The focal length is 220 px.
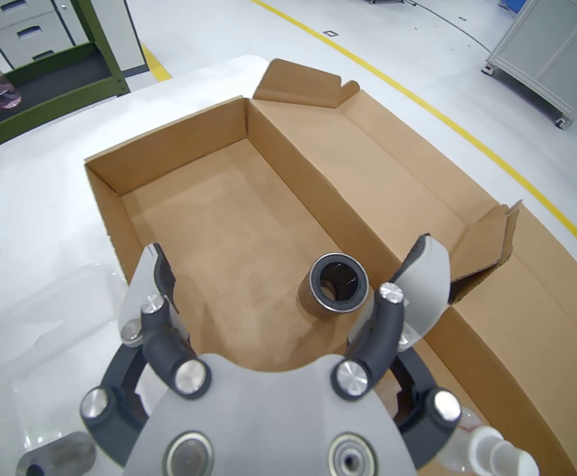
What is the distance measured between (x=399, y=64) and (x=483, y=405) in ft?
7.715

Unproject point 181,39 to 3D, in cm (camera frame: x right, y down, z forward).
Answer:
(-78.5, -153.7, 165.7)

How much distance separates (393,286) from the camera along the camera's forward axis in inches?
3.31

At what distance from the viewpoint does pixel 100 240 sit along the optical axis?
265 millimetres

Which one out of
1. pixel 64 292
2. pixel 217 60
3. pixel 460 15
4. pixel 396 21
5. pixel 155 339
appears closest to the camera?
pixel 155 339

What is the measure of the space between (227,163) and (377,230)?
0.226 metres

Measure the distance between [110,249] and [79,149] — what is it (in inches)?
7.73

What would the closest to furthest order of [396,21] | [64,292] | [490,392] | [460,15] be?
1. [64,292]
2. [490,392]
3. [396,21]
4. [460,15]

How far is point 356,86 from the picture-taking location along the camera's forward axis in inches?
15.38

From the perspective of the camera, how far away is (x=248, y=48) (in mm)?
1635

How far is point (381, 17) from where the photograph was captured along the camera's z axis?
2.228 m

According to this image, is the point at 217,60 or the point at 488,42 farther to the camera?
the point at 488,42

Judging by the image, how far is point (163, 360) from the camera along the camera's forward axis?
6.6 centimetres

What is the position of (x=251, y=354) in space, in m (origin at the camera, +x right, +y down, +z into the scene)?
(-0.028, 0.128, 0.216)

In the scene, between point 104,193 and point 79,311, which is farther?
point 104,193

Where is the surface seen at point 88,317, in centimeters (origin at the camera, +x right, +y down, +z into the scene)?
(-18.2, 8.5, 19.8)

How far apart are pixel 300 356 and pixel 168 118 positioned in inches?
16.07

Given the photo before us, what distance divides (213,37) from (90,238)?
2.167 meters

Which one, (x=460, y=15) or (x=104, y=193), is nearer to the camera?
(x=104, y=193)

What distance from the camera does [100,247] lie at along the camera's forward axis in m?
0.262

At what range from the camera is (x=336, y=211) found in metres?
0.244

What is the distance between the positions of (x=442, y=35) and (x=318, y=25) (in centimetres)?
155.0

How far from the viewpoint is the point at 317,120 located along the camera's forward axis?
32.3 cm
